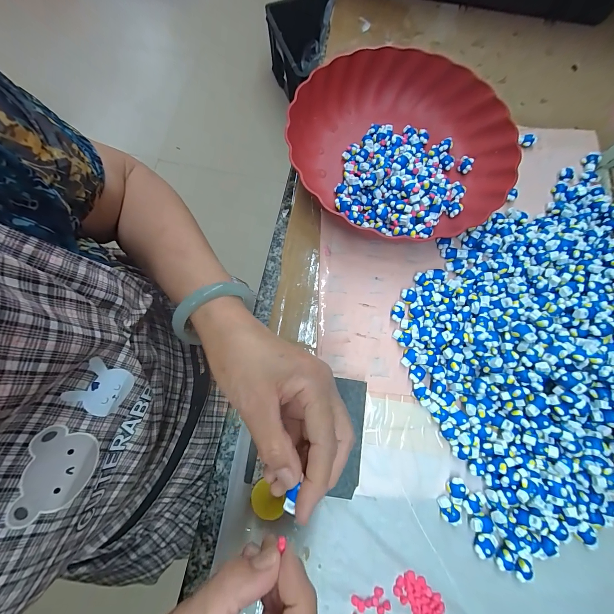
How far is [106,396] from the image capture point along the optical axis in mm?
191

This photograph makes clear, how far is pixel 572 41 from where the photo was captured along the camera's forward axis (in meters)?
0.430

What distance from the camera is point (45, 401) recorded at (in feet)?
0.536

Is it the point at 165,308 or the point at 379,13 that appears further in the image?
the point at 379,13

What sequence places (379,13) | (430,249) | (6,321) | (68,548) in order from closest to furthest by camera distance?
(6,321)
(68,548)
(430,249)
(379,13)

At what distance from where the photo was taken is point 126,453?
0.690ft

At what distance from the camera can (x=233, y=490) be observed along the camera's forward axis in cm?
24.5

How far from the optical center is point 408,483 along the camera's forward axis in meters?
0.252

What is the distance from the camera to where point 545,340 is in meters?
0.256

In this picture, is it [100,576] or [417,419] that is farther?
[100,576]

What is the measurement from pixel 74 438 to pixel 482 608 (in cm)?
34.4

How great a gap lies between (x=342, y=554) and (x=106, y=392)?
23.5 centimetres

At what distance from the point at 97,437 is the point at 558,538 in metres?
0.381

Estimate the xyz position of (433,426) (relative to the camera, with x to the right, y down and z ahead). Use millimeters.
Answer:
(123, 116, 268)

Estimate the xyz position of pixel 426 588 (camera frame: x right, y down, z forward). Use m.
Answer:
(0.100, 0.236, 0.232)

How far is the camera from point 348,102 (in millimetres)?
348

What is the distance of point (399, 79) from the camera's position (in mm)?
350

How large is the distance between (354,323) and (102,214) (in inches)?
9.88

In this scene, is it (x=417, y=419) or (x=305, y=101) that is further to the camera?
(x=305, y=101)

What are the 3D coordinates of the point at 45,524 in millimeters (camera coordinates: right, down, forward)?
(-155, 129, 165)

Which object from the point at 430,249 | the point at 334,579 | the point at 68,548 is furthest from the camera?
the point at 430,249

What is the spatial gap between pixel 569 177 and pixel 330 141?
0.985 ft

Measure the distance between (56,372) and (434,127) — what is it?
462 mm
